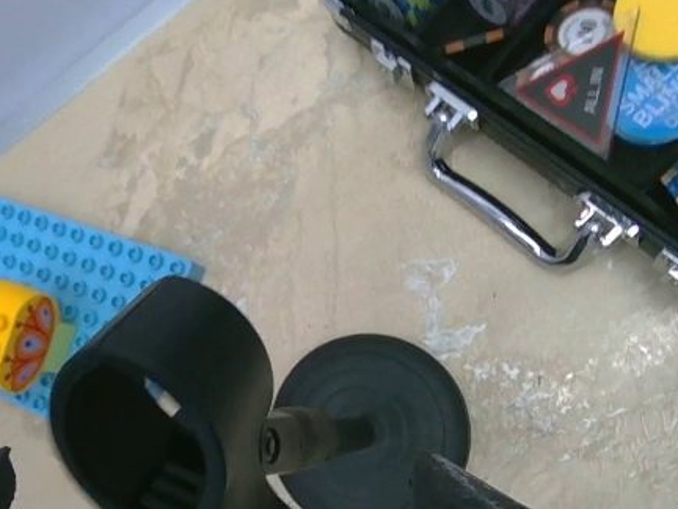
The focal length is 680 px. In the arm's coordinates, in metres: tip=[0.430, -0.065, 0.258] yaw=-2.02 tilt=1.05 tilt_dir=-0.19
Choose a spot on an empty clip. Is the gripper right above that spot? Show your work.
Empty clip: pixel (162, 456)
Where the gripper would land: (211, 462)
Offset right in the image: about -0.022 m
Offset up in the image: about 0.000 m
Image right, in the arm's axes = (cos(yaw), sin(yaw)) = (cos(-2.02), sin(-2.02)) = (-0.434, -0.901)
Image up, in the arm's axes = (-sin(yaw), cos(yaw)) = (0.901, -0.434)
Move = offset right * image right + offset up * image up = -0.022 * (-0.434, -0.901) + 0.000 * (0.901, -0.434) = (0.010, 0.020) m
Target = tip + move = (0.430, -0.065) + (0.010, 0.020) = (0.440, -0.045) m
Distance to move = sqrt(0.010^2 + 0.020^2) = 0.022 m
Lined up (within 0.02 m)? 0.022 >= 0.02, so no
